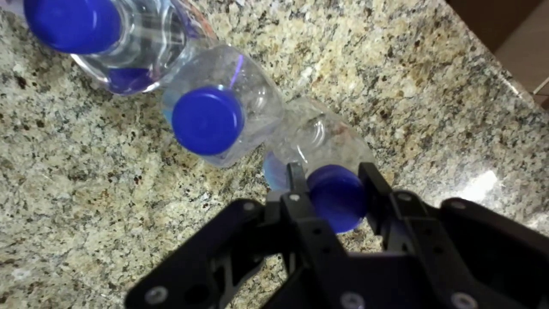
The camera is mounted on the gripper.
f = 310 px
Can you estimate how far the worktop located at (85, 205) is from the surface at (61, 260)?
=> Roughly 7.7 cm
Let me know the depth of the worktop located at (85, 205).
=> Roughly 33.7 cm
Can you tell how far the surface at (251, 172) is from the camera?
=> Roughly 33.0 cm
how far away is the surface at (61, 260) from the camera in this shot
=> Roughly 35.4 cm
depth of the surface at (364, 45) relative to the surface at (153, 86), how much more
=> Roughly 11.8 cm
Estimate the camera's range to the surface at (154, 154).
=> Roughly 32.3 cm
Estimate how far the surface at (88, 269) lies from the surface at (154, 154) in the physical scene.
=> Roughly 16.1 cm
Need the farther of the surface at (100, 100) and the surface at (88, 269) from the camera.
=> The surface at (88, 269)
